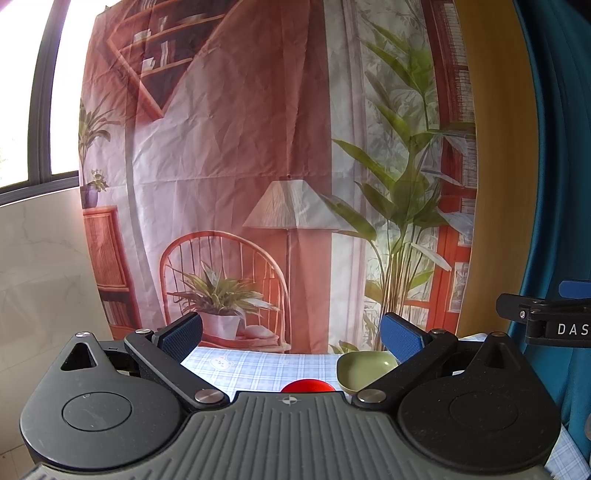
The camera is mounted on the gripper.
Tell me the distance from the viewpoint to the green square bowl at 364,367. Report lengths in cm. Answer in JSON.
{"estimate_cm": 58.2}
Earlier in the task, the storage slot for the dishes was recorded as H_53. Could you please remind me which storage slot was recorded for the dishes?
Slot H_53.
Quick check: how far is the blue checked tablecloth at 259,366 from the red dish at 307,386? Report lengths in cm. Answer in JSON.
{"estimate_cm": 16.8}
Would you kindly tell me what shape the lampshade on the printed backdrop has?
The lampshade is tapered, narrower at the top and wider at the bottom.
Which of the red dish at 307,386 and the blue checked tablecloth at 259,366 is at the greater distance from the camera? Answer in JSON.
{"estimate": "blue checked tablecloth"}
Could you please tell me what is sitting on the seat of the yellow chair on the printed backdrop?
The chair on the backdrop is actually red, and a potted plant appears on its seat.
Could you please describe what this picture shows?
A dark gripper with blue pads faces a table with a checked cloth and two dishes, in front of a hanging backdrop printed with a room scene of plants, a chair and a lamp.
